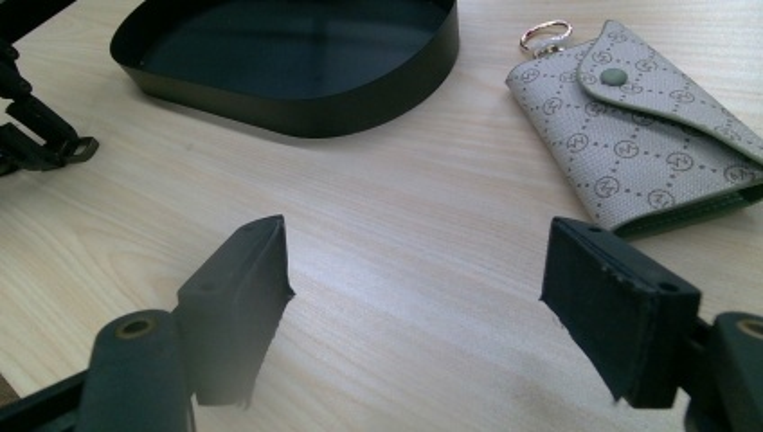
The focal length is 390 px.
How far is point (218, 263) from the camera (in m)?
0.075
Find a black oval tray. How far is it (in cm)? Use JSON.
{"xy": [306, 67], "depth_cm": 27.5}
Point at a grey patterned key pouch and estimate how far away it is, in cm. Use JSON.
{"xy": [657, 157], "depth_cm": 14.8}
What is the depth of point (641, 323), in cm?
6.6
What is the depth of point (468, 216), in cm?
17.7
